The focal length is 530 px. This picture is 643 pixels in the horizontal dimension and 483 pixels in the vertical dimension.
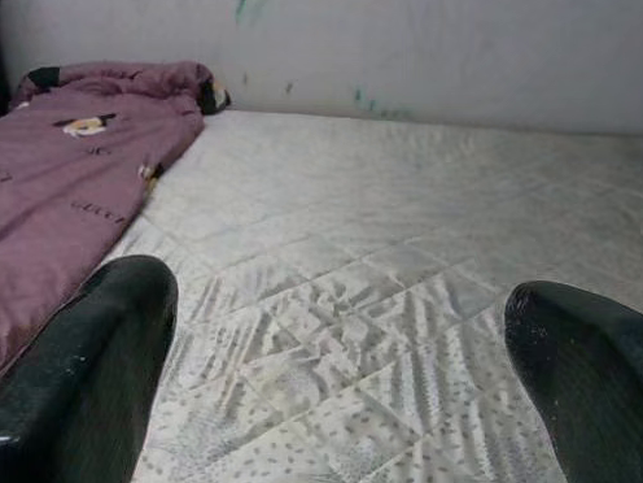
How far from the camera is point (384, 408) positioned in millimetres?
520

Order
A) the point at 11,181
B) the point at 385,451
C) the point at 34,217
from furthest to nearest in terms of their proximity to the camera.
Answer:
the point at 11,181
the point at 34,217
the point at 385,451

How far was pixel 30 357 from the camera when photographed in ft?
0.211

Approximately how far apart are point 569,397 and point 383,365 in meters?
0.508

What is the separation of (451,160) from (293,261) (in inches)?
20.66

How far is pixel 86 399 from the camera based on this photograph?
0.062 metres

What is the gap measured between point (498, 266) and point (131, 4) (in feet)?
3.449

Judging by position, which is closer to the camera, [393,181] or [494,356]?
[494,356]

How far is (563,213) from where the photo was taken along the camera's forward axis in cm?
93.1

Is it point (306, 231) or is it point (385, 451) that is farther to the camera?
point (306, 231)

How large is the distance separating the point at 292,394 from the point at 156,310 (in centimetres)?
46.4

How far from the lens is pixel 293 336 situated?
0.608 meters

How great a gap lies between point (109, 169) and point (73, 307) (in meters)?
0.920

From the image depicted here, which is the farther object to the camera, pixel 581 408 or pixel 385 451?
pixel 385 451

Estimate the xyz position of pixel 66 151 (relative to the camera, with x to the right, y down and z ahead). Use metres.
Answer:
(-0.478, -0.169, 0.985)

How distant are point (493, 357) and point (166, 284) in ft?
1.835

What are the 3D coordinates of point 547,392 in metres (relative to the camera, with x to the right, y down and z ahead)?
(0.038, 0.025, 0.087)

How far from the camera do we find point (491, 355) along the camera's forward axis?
599mm

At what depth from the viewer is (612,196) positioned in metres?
1.001

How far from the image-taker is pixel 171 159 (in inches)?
40.28

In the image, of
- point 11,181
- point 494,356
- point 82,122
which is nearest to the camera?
point 494,356

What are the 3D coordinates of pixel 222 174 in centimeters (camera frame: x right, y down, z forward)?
(-18.7, -12.5, 99.7)

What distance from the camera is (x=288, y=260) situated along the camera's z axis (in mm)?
752
